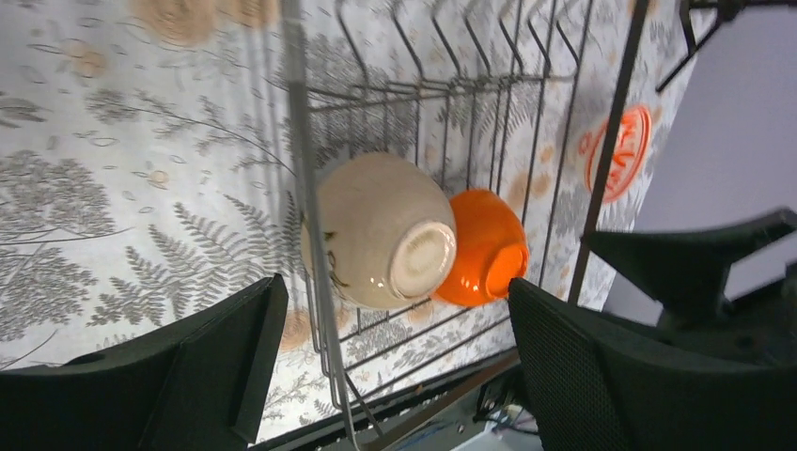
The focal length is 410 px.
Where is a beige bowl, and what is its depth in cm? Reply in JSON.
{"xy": [385, 213], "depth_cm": 25.3}
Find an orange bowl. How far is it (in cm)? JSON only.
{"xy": [491, 262], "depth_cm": 33.7}
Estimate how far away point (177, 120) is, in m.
0.23
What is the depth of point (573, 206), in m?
0.56
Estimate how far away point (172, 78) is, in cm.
22.3
